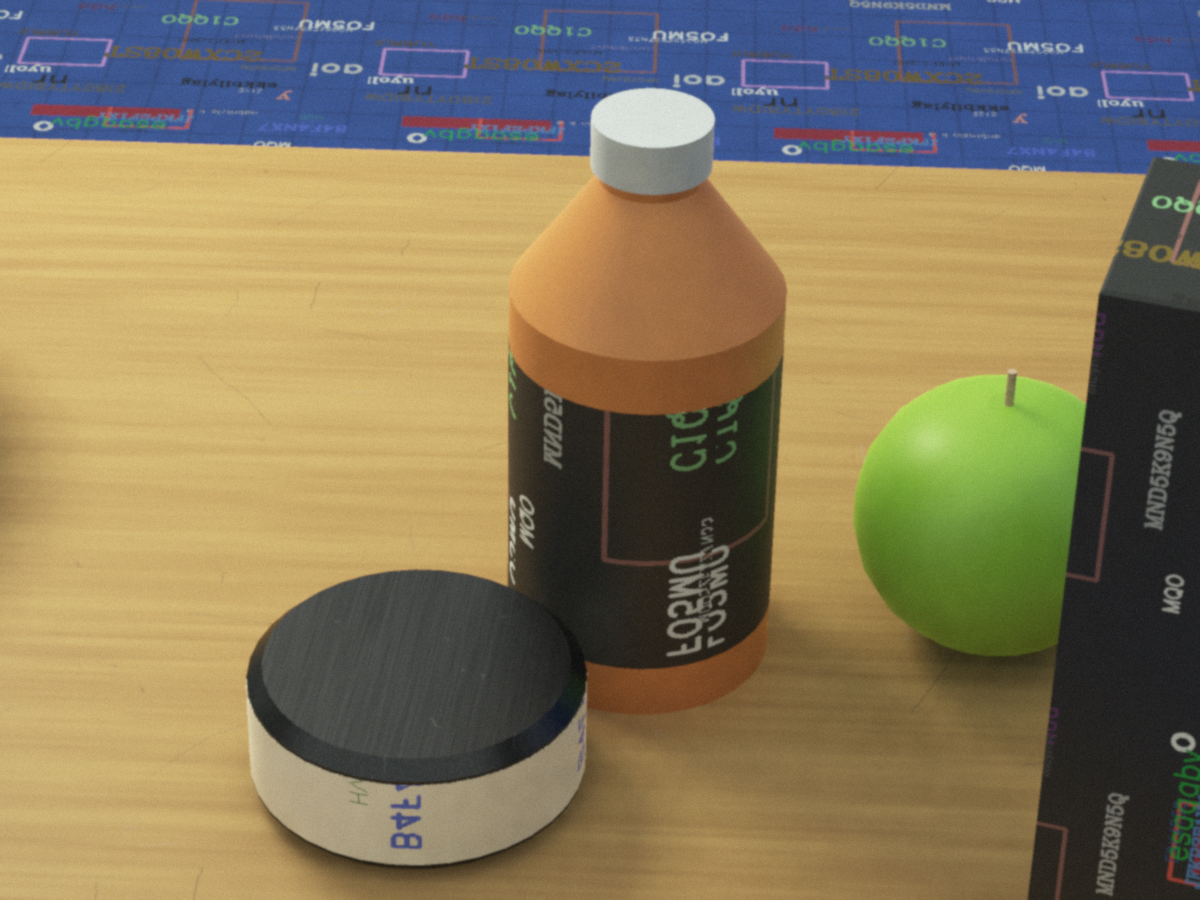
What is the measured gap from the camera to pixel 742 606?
0.87 metres

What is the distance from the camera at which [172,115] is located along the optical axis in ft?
10.08

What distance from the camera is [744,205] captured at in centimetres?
109.7

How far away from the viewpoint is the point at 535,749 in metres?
0.81

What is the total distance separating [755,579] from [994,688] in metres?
0.07

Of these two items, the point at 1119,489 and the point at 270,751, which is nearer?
the point at 1119,489

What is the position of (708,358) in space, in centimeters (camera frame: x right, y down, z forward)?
(2.6, -2.2, 81.8)

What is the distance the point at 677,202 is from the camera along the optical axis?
2.679ft

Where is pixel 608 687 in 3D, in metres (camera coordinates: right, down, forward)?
(0.002, 0.062, 0.872)

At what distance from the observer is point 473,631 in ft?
2.78

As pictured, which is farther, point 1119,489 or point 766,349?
point 766,349

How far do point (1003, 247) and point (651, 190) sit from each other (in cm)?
29.1

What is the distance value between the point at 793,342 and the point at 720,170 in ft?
0.35

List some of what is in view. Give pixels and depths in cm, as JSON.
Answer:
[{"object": "can", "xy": [417, 718], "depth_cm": 81.7}]

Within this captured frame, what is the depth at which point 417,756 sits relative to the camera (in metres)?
0.81

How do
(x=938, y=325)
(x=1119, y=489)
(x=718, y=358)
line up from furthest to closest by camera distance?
(x=938, y=325)
(x=718, y=358)
(x=1119, y=489)

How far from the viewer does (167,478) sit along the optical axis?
96.2cm
